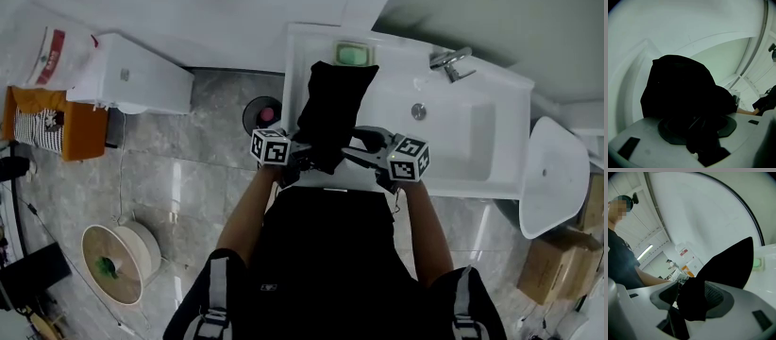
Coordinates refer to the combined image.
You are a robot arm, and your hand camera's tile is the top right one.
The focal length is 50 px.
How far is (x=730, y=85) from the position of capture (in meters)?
2.565

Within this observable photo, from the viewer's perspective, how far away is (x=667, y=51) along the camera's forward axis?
266 mm

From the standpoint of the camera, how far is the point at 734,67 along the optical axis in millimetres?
1269

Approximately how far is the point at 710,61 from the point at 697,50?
0.424 m

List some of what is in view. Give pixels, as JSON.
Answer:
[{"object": "bag", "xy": [678, 88]}]

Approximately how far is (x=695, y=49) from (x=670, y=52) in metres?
0.181

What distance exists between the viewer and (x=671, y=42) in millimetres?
231

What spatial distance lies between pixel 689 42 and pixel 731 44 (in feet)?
2.529

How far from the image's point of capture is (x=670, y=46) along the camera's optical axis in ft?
0.813

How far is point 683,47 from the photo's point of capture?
0.283m

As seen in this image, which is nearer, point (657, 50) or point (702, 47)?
point (657, 50)

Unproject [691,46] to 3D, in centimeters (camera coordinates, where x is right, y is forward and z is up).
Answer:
(-0.7, 29.8, 26.0)

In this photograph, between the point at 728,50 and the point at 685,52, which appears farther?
the point at 728,50

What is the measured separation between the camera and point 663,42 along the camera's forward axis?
0.695 ft

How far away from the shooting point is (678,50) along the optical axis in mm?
288

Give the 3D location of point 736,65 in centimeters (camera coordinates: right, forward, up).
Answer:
(139.2, 117.8, 59.5)

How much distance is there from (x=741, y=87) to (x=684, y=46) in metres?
3.061

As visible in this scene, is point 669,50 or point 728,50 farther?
point 728,50
